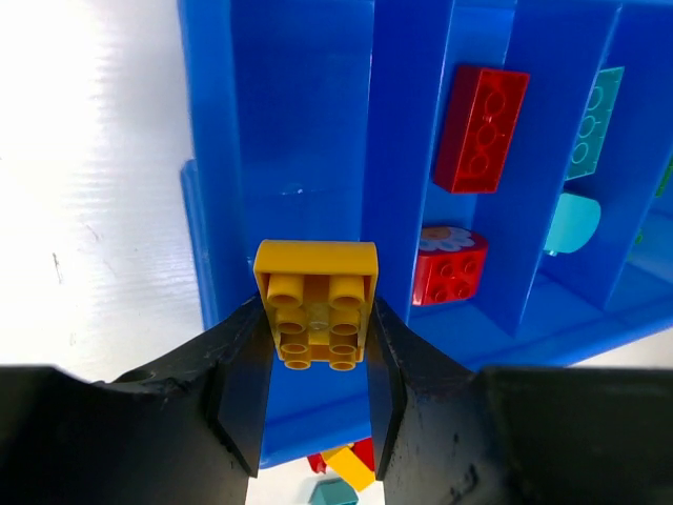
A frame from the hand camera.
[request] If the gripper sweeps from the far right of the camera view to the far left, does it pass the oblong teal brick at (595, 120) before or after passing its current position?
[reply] before
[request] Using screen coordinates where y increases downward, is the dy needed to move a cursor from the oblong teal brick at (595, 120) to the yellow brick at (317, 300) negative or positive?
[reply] positive
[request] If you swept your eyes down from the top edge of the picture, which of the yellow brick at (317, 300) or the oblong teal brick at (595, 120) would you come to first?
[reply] the oblong teal brick
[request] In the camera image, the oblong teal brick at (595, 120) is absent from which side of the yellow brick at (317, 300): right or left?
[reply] left
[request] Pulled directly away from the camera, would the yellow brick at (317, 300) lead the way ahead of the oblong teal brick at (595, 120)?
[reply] no
